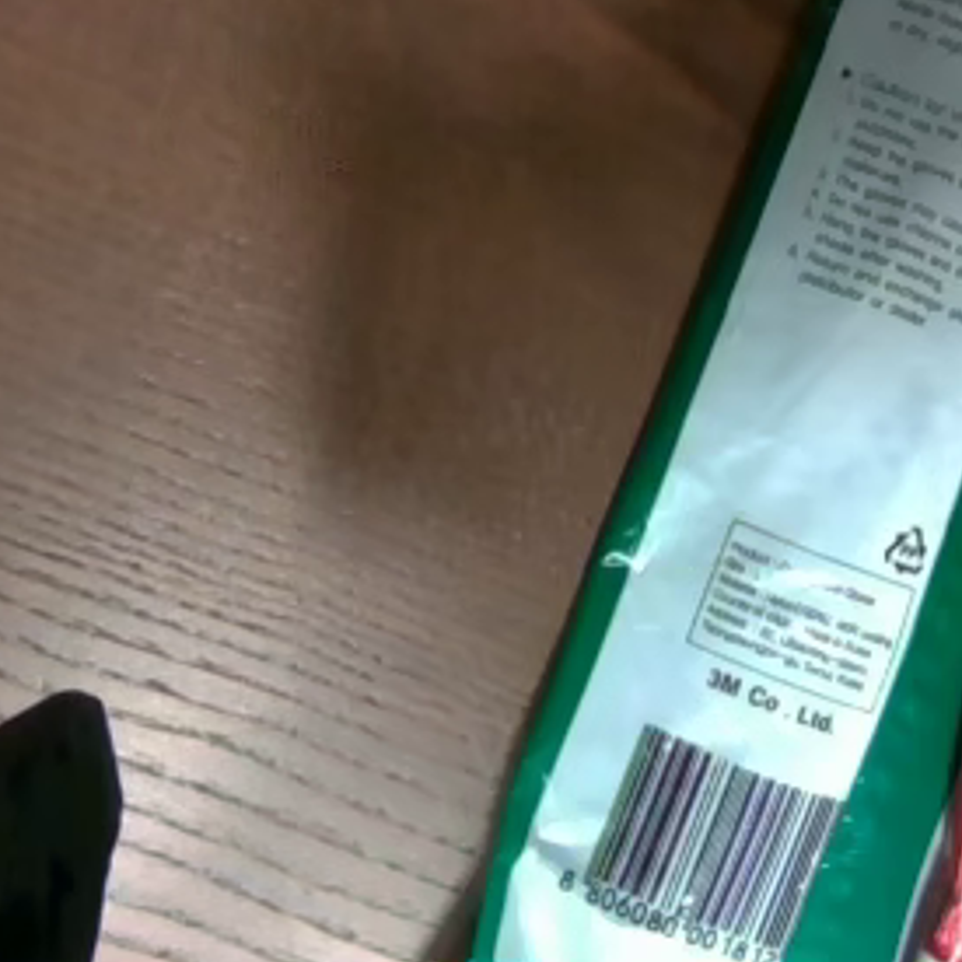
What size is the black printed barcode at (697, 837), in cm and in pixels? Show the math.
Physical span ~ 3.6 cm
Edges: (615, 805), (810, 883)
Apparent span = sqrt((810 - 615)**2 + (883 - 805)**2) = 210 px
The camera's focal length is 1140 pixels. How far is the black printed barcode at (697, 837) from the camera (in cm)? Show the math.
Depth = focal length * physical span / apparent span = 1140 * 3.6 / 210 = 19.5 cm
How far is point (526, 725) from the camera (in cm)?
20.1
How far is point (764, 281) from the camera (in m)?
0.194
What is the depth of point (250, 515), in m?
0.194
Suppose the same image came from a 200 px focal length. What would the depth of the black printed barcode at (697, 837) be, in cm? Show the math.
Depth = focal length * physical span / apparent span = 200 * 3.6 / 210 = 3.4 cm
